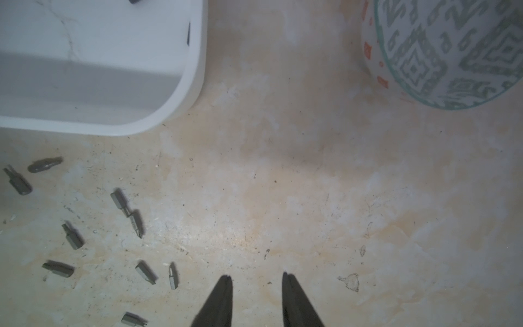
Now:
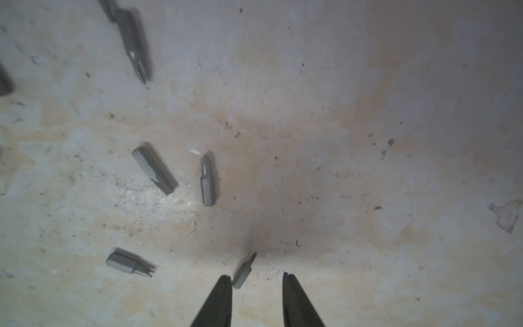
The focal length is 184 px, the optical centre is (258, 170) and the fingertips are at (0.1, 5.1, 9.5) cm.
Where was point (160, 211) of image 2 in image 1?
[149, 292]
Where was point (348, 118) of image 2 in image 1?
[242, 241]
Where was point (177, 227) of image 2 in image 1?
[158, 299]
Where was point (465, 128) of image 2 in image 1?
[307, 241]
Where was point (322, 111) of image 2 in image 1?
[228, 240]
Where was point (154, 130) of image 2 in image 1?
[146, 254]
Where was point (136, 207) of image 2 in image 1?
[137, 290]
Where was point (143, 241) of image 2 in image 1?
[140, 308]
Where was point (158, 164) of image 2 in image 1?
[148, 269]
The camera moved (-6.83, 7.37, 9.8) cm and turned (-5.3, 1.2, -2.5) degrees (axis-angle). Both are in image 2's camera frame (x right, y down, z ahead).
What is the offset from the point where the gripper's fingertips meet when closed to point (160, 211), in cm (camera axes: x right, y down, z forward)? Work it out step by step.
In image 1: (149, 292)
Lens distortion: small, but non-square pixels can throw off triangulation
Estimated depth: about 9.9 cm
Right of the camera = (x - centre x) * depth / focal length = (160 - 258) * 9.9 / 184 = -5.3 cm
Down from the camera = (y - centre y) * depth / focal length = (211 - 170) * 9.9 / 184 = 2.2 cm
From the fingertips = (right, down, depth) - fingertips = (-5.3, 2.2, 9.9) - (0.1, 5.1, 9.5) = (-5.4, -2.9, 0.4) cm
Between the fingers? no
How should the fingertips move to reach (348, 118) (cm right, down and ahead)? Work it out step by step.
In image 1: (242, 241)
Lens distortion: small
Without the rotation = (242, 241) rotated by (5.3, -1.2, 2.5) degrees = (236, 221)
Disparity in x = 236 - 348 = -112 px
Pixels from centre = 236 - 258 = -22 px
Depth = (focal length * move right - pixels from centre * move ahead) / disparity = (184 * (-6.83) - (-22) * 9.8) / (-112) = (-1256.72 - (-215.6)) / (-112) = -1041.12 / (-112) = 9.3 cm
Right of the camera: about 4.6 cm
Down from the camera: about -2.4 cm
From the fingertips = (right, down, depth) - fingertips = (4.6, -2.4, 9.3) - (0.1, 5.1, 9.5) = (4.5, -7.5, -0.2) cm
Between the fingers? no
